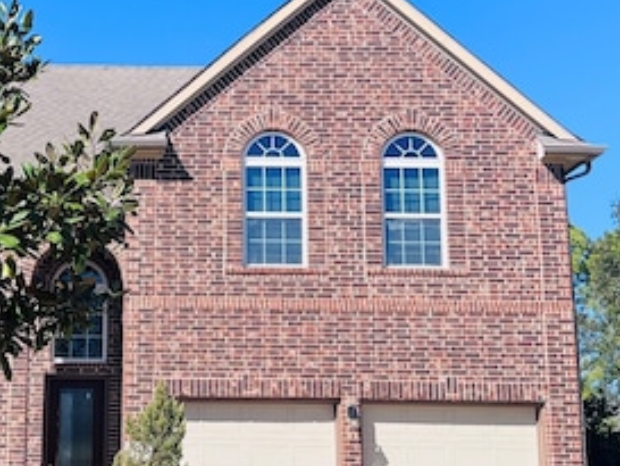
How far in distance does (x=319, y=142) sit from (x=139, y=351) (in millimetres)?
4340

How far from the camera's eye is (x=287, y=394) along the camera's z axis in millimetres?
16222

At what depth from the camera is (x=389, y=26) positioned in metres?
17.8

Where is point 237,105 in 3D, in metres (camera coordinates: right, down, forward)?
(-1.17, -2.03, 17.18)

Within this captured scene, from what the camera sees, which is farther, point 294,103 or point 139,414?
point 294,103

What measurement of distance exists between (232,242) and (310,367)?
2247 millimetres

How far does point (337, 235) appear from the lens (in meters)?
16.9

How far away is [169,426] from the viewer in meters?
14.1

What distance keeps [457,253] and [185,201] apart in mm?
4285

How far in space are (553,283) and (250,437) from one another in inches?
205

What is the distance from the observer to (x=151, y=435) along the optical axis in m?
14.1

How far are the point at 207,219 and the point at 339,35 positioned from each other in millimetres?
3752

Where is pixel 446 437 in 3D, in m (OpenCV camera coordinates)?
(2.05, 3.12, 16.78)

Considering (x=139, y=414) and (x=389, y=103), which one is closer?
(x=139, y=414)

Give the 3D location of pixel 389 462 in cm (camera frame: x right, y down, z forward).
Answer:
(118, 347, 1654)

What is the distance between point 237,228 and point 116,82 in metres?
6.48

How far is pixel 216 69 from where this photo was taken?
17.1m

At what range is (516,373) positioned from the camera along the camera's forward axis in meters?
16.7

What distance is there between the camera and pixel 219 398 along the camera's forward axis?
16133 millimetres

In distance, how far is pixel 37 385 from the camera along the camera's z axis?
55.3ft
